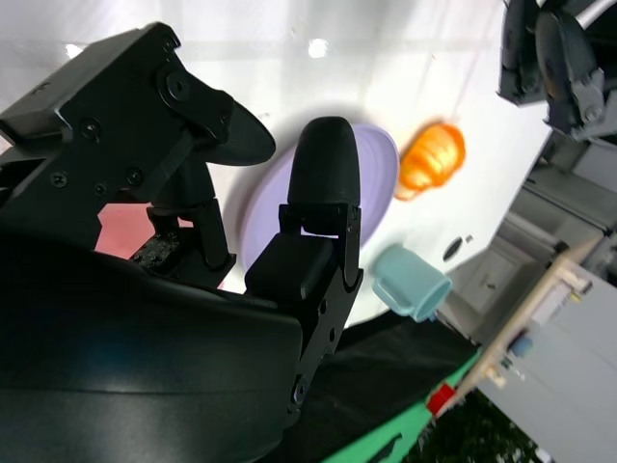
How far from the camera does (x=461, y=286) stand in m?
2.287

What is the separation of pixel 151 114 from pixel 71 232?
0.029 m

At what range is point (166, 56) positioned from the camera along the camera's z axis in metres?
0.081

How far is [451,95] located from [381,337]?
2.427 ft

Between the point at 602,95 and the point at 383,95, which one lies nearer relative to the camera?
the point at 602,95

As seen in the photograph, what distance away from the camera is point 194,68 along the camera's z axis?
24.2 cm

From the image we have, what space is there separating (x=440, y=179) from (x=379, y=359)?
65.6 cm

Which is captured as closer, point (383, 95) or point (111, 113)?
point (111, 113)

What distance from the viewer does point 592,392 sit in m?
2.176

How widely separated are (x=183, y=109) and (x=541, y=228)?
8.779ft

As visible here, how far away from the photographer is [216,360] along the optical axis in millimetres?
69

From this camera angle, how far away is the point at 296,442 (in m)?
0.756

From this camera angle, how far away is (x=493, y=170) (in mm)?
667

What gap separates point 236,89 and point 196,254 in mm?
182

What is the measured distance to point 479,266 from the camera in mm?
2203

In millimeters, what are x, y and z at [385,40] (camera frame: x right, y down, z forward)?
(65, -170, 331)

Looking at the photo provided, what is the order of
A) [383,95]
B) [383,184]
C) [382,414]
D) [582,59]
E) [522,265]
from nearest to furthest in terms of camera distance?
[582,59] < [383,95] < [383,184] < [382,414] < [522,265]

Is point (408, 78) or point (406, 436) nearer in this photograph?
point (408, 78)

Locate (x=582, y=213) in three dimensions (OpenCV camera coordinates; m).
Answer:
(1.712, -0.130, 2.370)

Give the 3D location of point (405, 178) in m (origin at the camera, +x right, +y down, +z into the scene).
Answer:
(0.111, -0.065, 0.448)

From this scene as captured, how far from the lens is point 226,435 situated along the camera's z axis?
0.236 feet

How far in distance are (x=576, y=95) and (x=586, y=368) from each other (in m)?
2.597

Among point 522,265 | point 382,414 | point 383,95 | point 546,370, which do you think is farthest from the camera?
point 546,370
